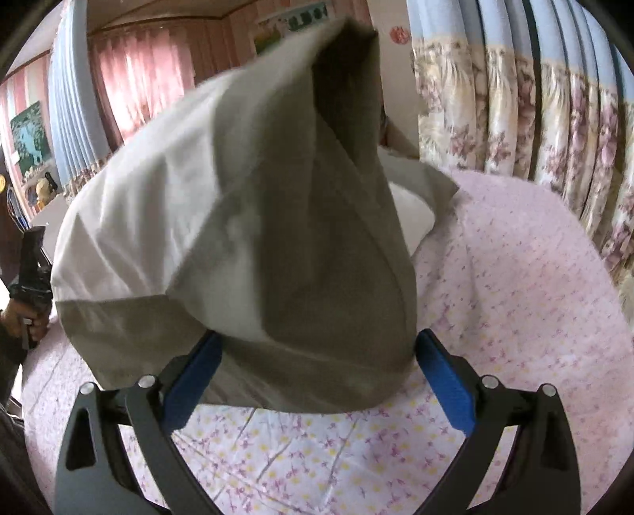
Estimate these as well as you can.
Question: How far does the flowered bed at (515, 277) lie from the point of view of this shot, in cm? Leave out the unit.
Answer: 16.0

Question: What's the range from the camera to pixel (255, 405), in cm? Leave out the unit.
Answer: 12.4

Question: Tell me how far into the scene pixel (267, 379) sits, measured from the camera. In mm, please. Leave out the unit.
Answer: 101

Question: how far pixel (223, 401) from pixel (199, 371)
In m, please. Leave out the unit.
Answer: 0.065

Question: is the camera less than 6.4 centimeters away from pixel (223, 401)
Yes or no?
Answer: no

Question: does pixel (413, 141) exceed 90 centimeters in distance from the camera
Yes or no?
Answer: yes

